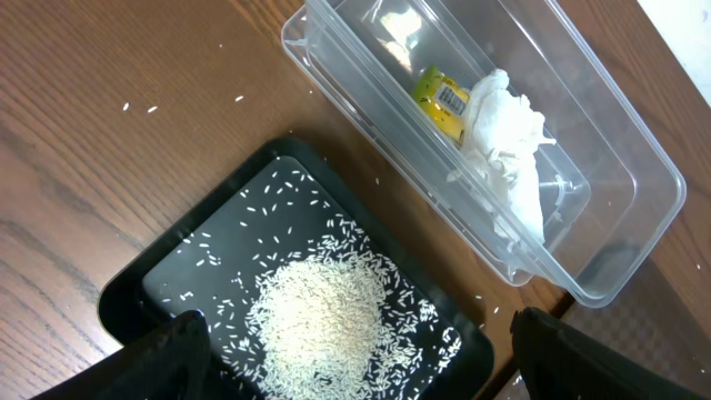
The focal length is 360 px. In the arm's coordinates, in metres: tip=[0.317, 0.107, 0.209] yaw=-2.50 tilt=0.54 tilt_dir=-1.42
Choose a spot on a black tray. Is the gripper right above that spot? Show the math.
Black tray: pixel (151, 281)
Where the gripper would land: (285, 243)
Offset right in the image ≈ -0.102 m
Offset up in the image ≈ -0.028 m
Image right, in the arm's axes = (cos(yaw), sin(yaw)) = (cos(-2.50), sin(-2.50)) = (-0.801, -0.598)
Image up, in the arm's axes = (-sin(yaw), cos(yaw)) = (0.598, -0.801)
Move = offset right * image right + offset up * image up = -0.102 * (-0.801, -0.598) + (-0.028) * (0.598, -0.801) = (0.065, 0.083) m
Goal = tip + move = (0.317, 0.107) + (0.065, 0.083) = (0.382, 0.190) m
Distance to move = sqrt(0.065^2 + 0.083^2) = 0.105 m
Lined up (within 0.02 m)? 0.105 >= 0.02, so no
